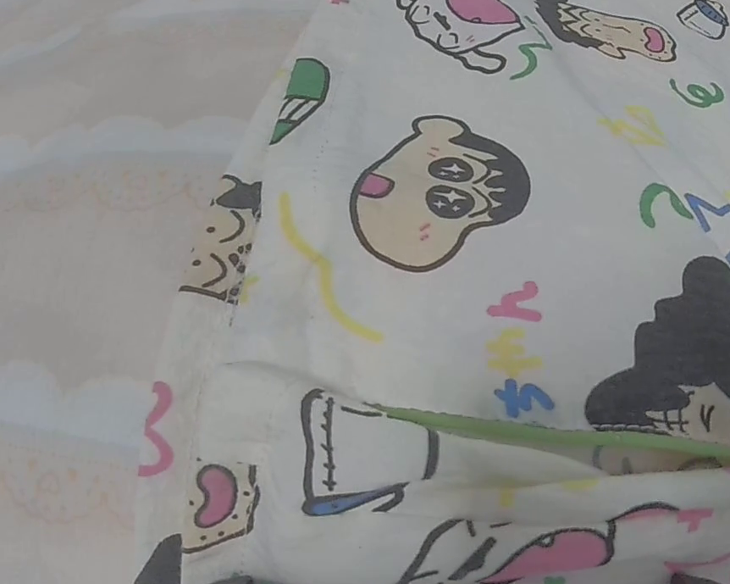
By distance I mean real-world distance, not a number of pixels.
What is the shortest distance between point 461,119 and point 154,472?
0.371 feet

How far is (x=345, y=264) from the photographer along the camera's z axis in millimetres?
97

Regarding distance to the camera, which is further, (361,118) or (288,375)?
(361,118)

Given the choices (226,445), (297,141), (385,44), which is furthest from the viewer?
(385,44)

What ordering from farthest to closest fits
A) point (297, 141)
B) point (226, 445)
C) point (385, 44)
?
point (385, 44), point (297, 141), point (226, 445)

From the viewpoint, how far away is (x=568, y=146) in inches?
4.34

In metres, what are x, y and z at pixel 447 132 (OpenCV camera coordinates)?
(0.021, -0.043, 0.115)

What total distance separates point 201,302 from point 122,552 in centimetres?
5.5

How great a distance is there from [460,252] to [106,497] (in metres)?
0.092

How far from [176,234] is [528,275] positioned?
0.085 meters

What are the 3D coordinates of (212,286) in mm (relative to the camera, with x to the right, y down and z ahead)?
(-34, -2, 100)

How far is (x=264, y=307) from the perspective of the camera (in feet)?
0.312

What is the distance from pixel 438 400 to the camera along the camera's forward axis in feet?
0.265

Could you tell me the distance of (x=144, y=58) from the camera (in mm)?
152

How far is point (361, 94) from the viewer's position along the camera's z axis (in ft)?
0.410

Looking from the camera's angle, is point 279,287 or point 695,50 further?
point 695,50

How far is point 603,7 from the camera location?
0.156 m

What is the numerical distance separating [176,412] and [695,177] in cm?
15.5

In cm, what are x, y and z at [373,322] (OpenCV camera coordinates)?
(0.1, 0.6, 8.9)

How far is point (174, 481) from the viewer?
0.082 m

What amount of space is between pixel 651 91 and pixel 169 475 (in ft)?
0.600

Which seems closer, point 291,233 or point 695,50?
point 291,233

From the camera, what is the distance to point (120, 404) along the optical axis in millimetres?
92
